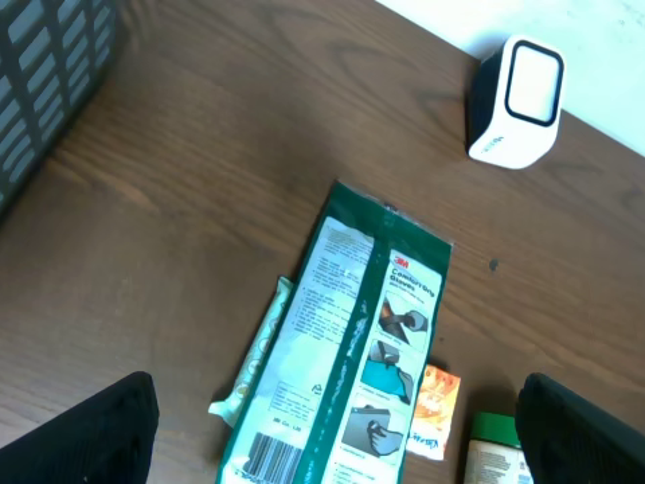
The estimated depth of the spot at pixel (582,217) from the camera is 551 millimeters.
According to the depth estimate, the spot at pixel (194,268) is 373 millimeters from the camera.
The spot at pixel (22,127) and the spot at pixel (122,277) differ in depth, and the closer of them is the spot at pixel (22,127).
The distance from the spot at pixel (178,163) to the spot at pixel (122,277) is 111 millimeters.
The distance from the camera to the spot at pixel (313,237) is 402 millimeters.
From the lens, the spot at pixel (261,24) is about 464 millimeters away.
